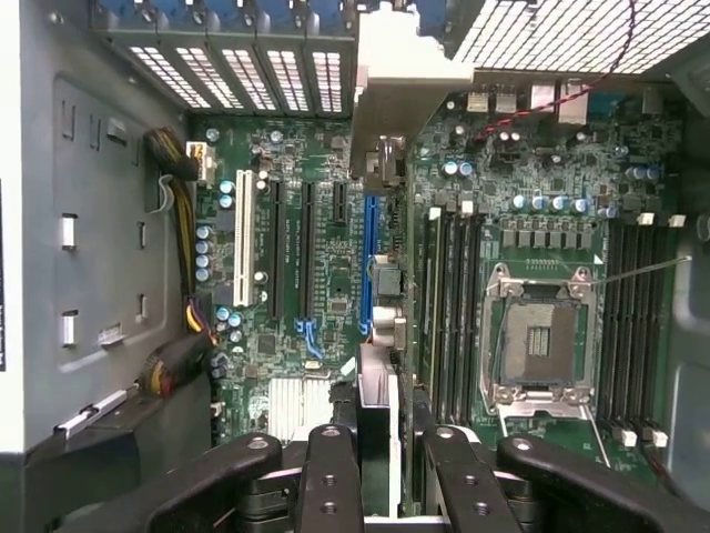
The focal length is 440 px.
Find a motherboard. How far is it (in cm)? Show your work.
Location: (521, 215)
Edge pixels: (198, 286), (669, 286)
Size in the image = 669 - 198 = 471 px
Actual size ≈ 31.6 cm
Depth = focal length * actual size / size in the image = 440 * 31.6 / 471 = 29.5 cm
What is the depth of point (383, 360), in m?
0.146
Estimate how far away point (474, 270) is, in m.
0.288
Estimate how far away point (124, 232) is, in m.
0.212
